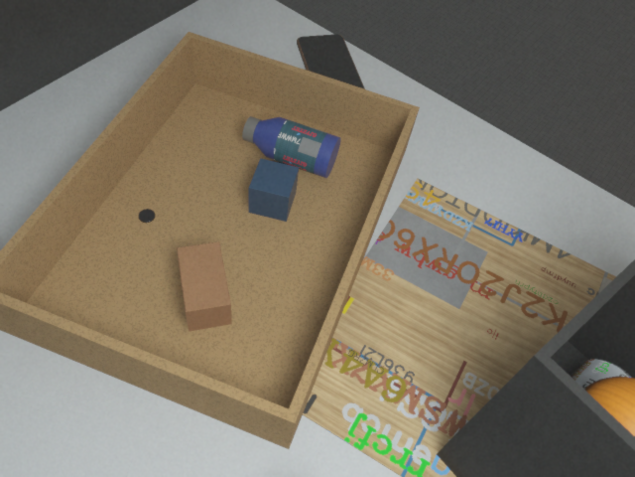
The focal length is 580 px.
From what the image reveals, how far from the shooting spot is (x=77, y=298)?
58.1 cm

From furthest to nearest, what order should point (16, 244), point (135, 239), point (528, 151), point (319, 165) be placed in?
point (528, 151) → point (319, 165) → point (135, 239) → point (16, 244)

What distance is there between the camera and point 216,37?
84.0cm

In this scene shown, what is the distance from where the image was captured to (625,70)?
246.3 cm

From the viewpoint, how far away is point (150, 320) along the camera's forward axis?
576 millimetres

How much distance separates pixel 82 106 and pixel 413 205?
0.43 m

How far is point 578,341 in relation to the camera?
0.60 meters

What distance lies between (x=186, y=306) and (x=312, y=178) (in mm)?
240

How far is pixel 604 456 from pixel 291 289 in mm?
339

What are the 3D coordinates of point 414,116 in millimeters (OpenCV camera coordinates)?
(112, -141, 677)

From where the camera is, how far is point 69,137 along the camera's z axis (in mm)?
704

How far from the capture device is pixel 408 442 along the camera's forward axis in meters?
0.53

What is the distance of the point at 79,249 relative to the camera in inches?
24.14

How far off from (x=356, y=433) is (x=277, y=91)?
424 millimetres

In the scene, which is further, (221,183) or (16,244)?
(221,183)

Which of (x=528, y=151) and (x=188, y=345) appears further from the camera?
(x=528, y=151)

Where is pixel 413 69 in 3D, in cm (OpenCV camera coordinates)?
(38.0, -67.2, 232.2)
